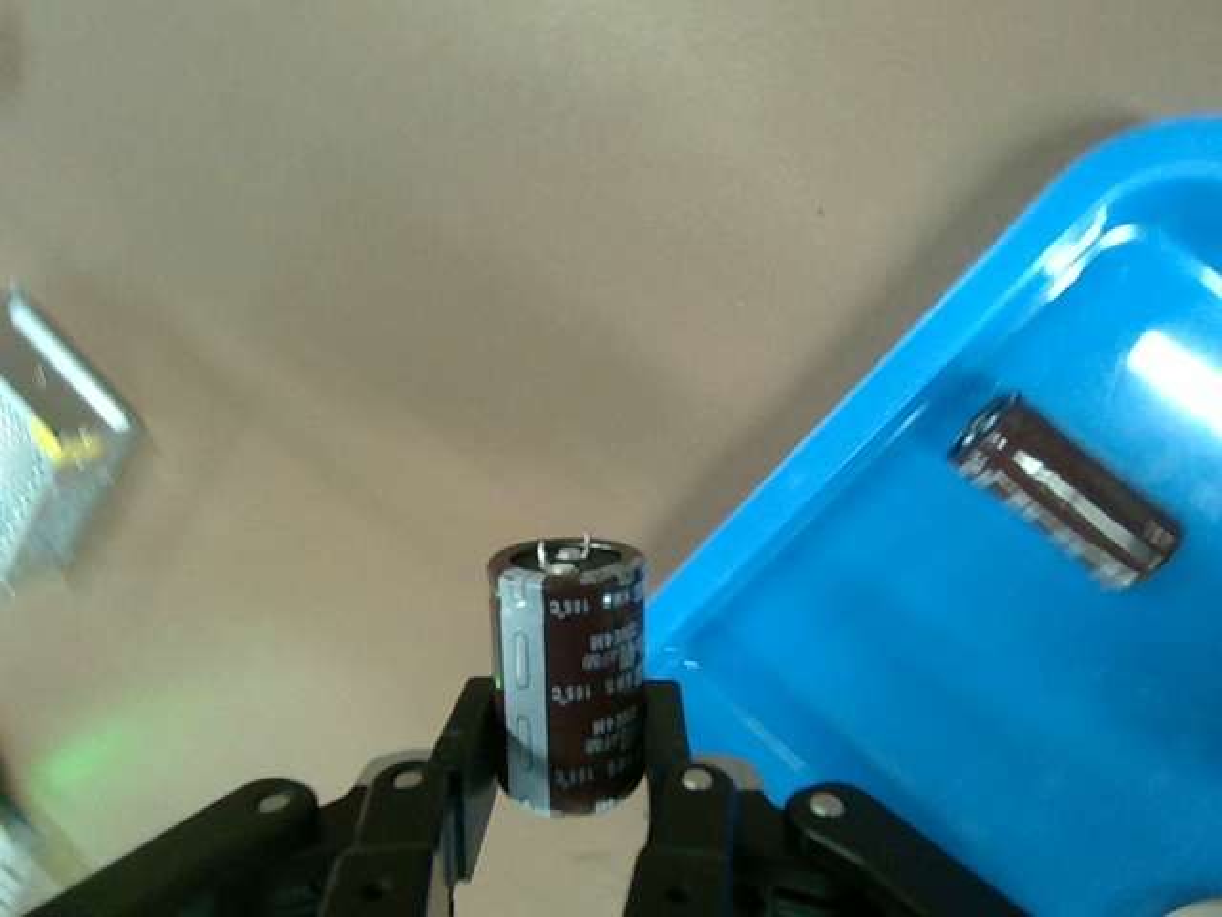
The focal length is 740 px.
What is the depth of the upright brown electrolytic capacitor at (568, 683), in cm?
13.5
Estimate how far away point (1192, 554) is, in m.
0.231
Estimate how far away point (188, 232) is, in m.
0.325
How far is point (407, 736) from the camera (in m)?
0.362
